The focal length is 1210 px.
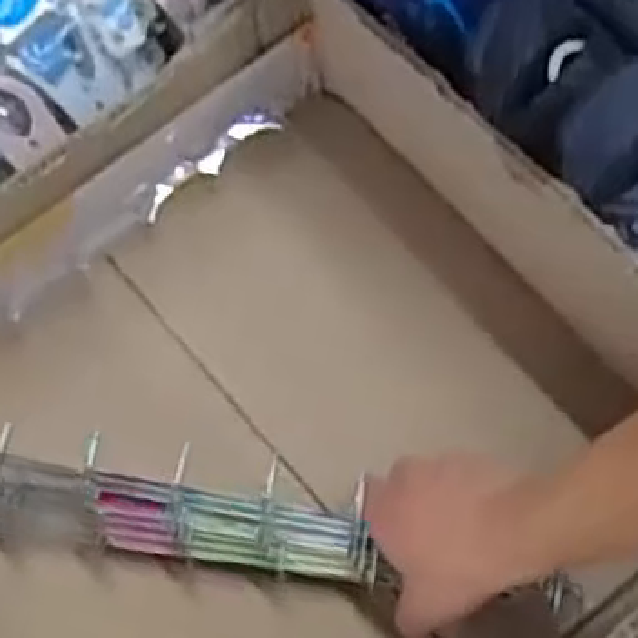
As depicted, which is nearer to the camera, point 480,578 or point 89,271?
point 480,578

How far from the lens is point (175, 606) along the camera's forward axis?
0.758 m

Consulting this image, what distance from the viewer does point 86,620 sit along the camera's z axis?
0.755 meters

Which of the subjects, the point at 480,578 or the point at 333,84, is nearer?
the point at 480,578

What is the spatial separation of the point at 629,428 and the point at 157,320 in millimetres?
387

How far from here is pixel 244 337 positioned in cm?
85.7

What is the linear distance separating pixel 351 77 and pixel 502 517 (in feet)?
1.176

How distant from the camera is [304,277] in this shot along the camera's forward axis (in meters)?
0.862

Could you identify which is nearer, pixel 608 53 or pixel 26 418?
pixel 608 53

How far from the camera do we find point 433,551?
0.654m

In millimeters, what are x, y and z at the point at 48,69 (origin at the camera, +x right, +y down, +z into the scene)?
(-186, -170, 856)

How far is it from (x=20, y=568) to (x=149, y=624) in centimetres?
9.2

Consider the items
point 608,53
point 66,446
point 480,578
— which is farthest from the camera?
point 66,446

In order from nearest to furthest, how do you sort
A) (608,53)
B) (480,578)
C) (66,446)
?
(480,578) < (608,53) < (66,446)

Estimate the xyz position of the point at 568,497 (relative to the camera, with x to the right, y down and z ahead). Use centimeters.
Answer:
(12.4, 8.9, 59.4)

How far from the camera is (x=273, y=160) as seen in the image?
882mm

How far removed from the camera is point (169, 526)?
75.7 cm

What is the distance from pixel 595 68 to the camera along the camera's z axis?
2.450 feet

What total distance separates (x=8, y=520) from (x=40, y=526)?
0.072 ft

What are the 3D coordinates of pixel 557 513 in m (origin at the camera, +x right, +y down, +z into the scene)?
(0.119, 0.097, 0.598)

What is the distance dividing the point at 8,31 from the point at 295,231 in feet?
0.759

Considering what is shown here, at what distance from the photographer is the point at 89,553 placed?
2.530ft

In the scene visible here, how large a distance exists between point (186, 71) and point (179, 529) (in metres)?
0.289
